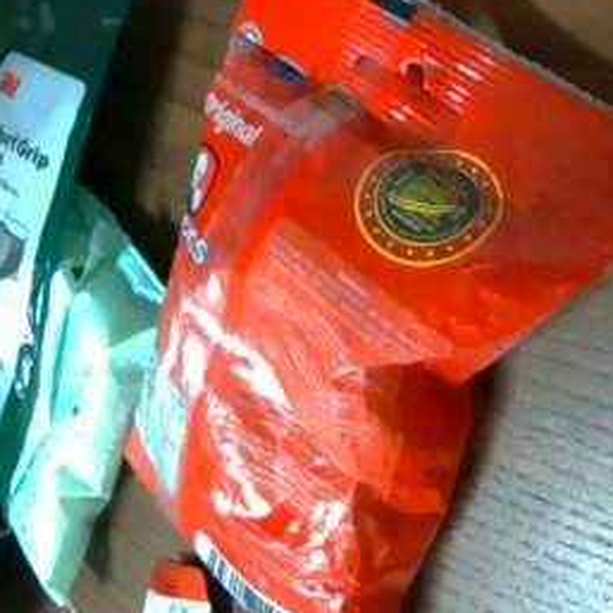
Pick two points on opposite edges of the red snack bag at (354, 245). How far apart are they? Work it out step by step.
Physical size: about 13.5 cm
Opposite edges: (189, 538), (474, 33)
Size in pixels = sqrt((474 - 189)^2 + (538 - 33)^2) = 580 px
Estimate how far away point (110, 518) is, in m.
0.27
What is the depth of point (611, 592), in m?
0.16
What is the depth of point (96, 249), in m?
0.23
